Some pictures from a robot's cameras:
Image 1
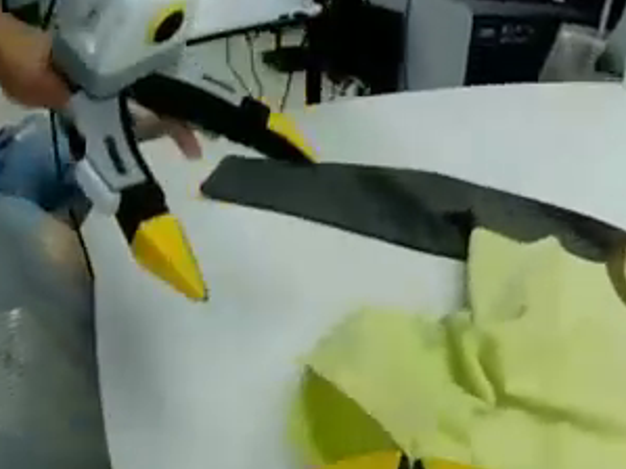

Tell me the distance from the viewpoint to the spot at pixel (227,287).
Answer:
14.2 in
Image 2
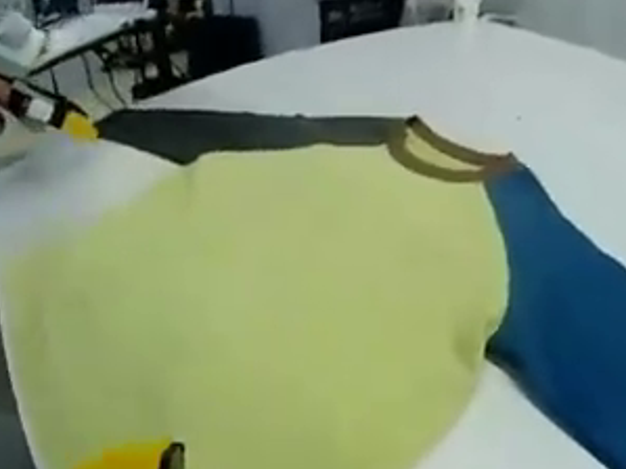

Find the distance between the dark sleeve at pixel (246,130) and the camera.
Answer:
20.3 in
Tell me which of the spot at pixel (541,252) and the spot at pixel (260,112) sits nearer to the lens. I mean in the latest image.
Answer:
the spot at pixel (541,252)
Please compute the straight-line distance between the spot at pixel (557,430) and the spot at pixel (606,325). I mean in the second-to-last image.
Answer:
4.5 in
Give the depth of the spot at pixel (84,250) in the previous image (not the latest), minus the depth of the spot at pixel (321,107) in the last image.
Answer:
-5.8 in
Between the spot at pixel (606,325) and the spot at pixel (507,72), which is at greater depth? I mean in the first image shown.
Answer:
the spot at pixel (507,72)
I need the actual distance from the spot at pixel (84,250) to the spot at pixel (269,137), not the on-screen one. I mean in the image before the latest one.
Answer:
9.5 in
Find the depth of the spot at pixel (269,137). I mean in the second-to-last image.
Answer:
11.8 in
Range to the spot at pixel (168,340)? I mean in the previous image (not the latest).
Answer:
12.5 in
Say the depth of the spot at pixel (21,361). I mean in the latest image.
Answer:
10.6 in
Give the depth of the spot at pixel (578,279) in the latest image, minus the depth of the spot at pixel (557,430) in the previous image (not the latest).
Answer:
1.5 in
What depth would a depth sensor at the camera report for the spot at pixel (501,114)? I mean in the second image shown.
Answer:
20.1 in
